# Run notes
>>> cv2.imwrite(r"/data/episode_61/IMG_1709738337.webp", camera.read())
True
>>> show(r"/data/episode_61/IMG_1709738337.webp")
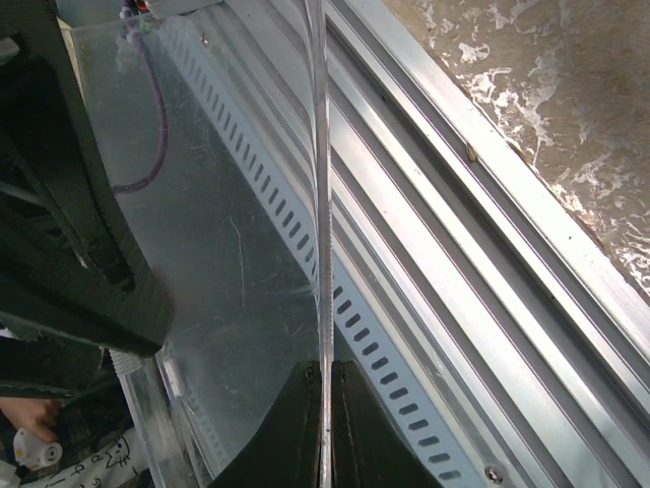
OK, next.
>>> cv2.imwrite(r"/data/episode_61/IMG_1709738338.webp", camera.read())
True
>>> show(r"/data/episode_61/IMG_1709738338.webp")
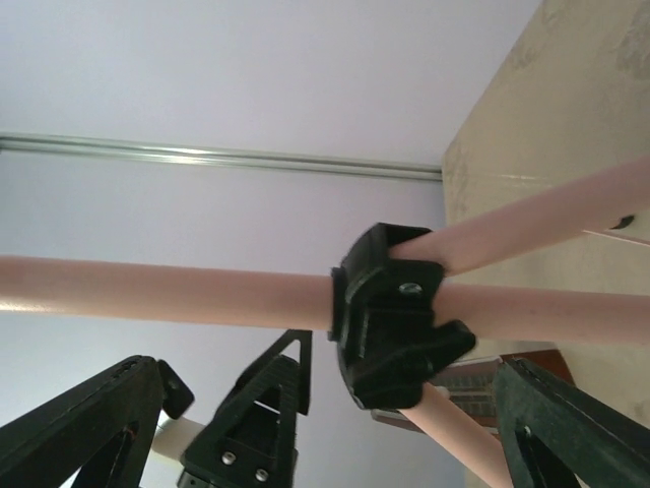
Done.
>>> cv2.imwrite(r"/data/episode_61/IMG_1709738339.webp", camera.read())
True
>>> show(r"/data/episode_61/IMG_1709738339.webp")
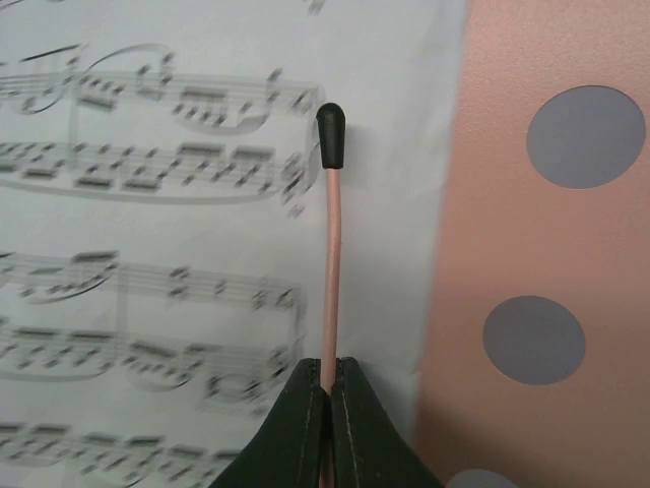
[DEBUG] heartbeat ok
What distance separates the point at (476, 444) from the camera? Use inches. Its depth is about 3.5 in.
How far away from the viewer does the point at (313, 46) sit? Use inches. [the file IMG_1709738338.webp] It's roughly 22.9 in from the lens.
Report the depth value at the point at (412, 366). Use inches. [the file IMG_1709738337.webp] 9.6 in.
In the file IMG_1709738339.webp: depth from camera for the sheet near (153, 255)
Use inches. I'd estimate 3.9 in.
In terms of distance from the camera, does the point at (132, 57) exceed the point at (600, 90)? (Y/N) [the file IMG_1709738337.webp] Y
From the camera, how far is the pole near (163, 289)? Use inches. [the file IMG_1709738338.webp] It's 4.9 in away.
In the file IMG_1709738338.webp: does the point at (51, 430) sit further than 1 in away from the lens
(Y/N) Y
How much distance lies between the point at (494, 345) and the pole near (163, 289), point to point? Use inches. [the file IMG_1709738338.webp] About 21.6 in.
